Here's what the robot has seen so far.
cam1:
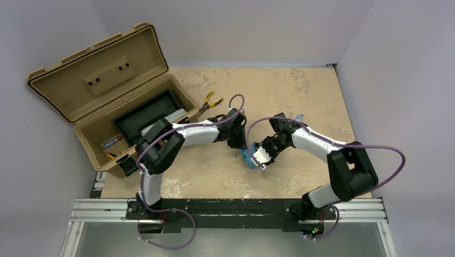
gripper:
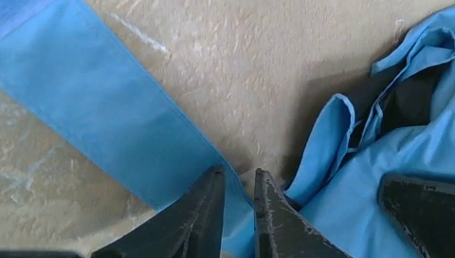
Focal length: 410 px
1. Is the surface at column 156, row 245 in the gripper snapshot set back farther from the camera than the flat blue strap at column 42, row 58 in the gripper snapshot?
No.
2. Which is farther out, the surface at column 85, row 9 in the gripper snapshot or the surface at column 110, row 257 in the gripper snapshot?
The surface at column 85, row 9 in the gripper snapshot.
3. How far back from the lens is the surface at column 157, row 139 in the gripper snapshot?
12.9 cm.
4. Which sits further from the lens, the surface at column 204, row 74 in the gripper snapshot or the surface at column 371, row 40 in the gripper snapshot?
The surface at column 371, row 40 in the gripper snapshot.
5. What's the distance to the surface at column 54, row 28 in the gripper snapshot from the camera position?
10.4 cm.
